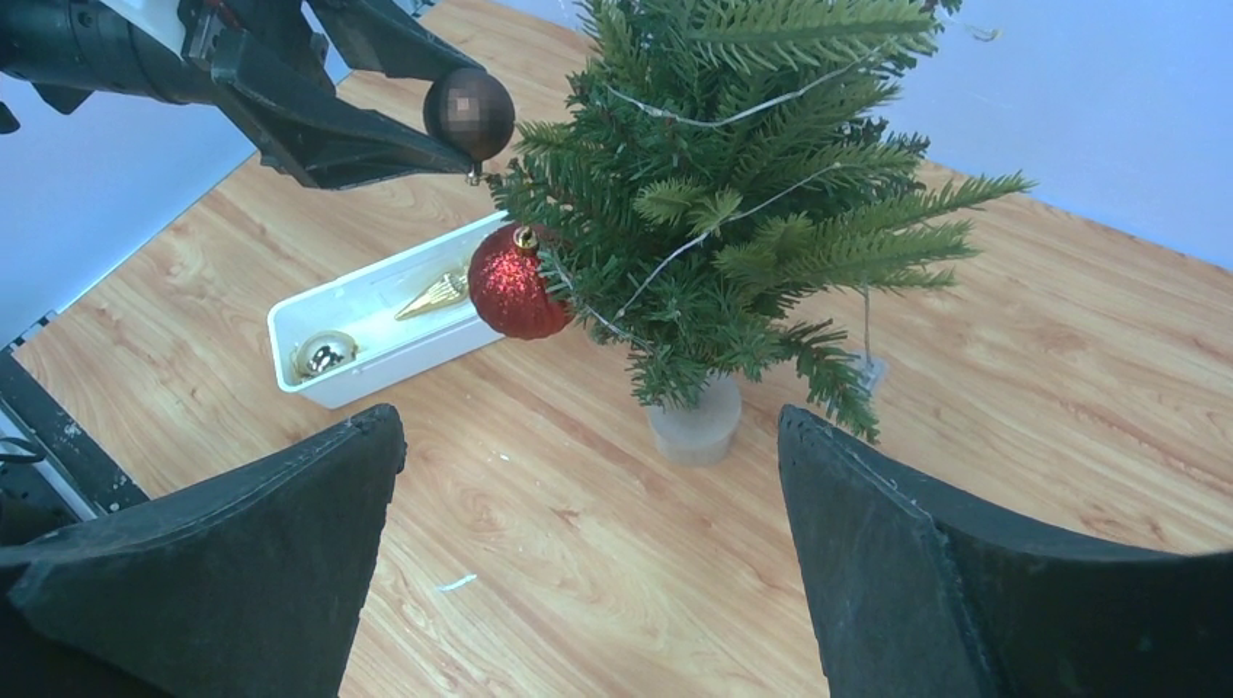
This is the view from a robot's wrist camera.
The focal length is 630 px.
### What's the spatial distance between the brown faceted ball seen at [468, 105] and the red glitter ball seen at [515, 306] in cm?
The direct distance between the brown faceted ball seen at [468, 105] and the red glitter ball seen at [515, 306] works out to 10.8 centimetres.

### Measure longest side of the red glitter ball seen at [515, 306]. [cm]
The longest visible dimension of the red glitter ball seen at [515, 306] is 5.3 centimetres.

